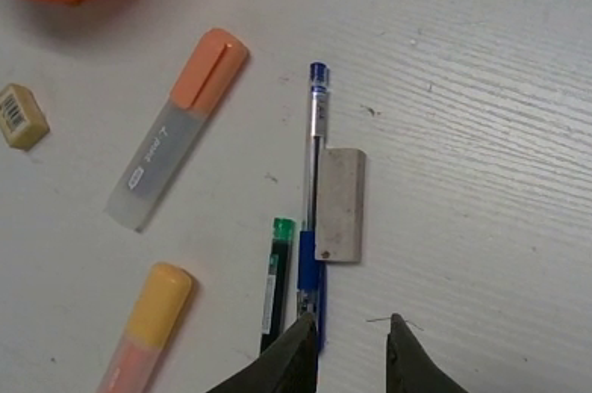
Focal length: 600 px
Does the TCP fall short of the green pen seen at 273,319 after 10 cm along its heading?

no

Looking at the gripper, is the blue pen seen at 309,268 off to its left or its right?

My answer: left.

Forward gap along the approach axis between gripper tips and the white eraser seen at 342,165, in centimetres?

14 cm or so.

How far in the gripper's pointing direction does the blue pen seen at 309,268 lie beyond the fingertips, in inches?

Something like 4 in.

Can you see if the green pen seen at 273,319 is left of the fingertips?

yes

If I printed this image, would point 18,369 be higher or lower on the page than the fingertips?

Point 18,369 is lower in the image.

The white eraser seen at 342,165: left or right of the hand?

Left, judging by the image.

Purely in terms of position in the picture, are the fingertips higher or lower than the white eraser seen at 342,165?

The fingertips are lower in the picture.

